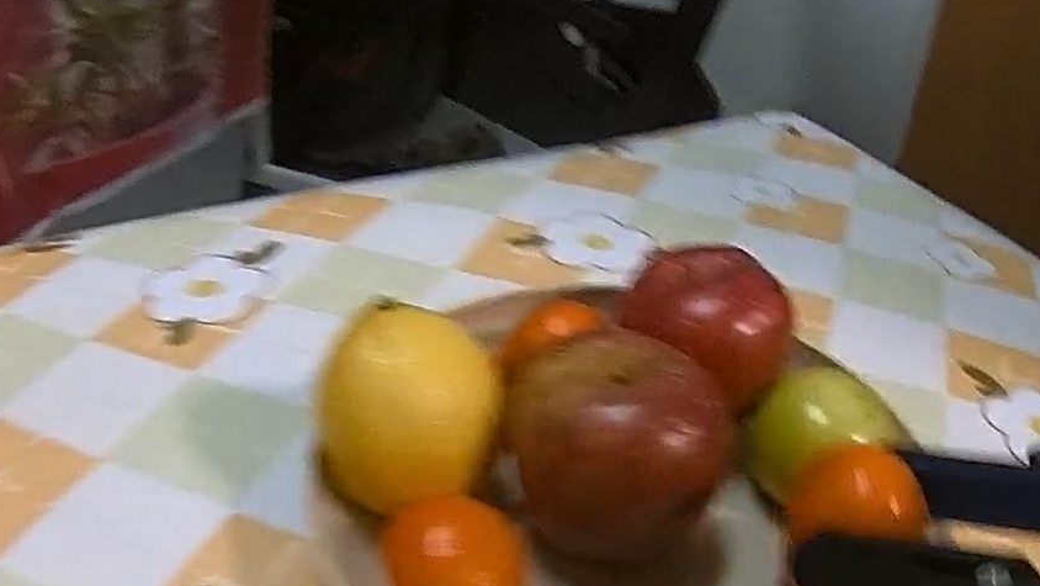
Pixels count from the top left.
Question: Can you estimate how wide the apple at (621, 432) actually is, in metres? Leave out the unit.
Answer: 0.058

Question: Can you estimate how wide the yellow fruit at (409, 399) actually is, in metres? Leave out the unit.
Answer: 0.049

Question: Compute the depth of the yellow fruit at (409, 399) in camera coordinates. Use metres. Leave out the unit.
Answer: 0.243

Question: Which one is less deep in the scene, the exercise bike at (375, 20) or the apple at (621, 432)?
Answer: apple

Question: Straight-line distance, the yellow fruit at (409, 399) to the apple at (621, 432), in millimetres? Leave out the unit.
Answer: 56

